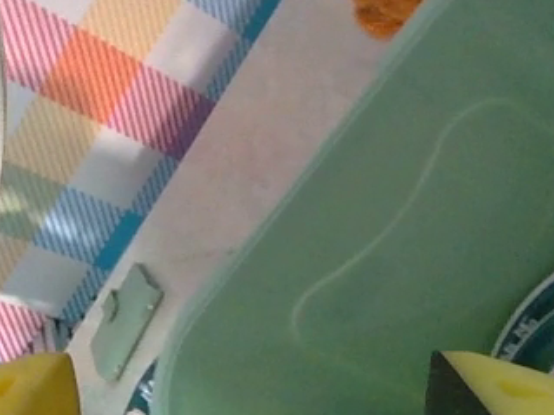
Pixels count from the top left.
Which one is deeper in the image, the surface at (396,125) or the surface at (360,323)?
the surface at (360,323)

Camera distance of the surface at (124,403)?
67.6 cm

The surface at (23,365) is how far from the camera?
8.6 cm

